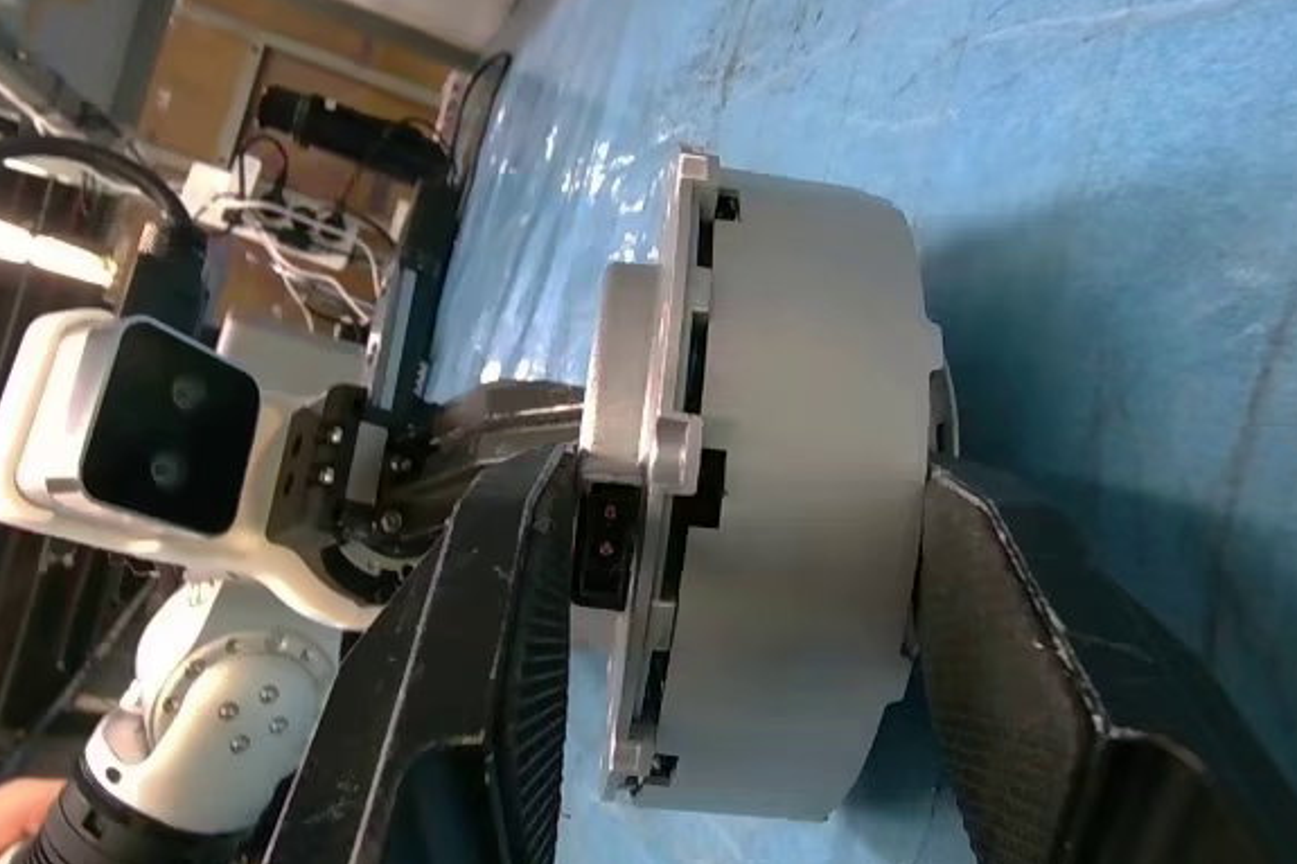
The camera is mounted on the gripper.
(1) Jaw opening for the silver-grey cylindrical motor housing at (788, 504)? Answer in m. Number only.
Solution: 0.038
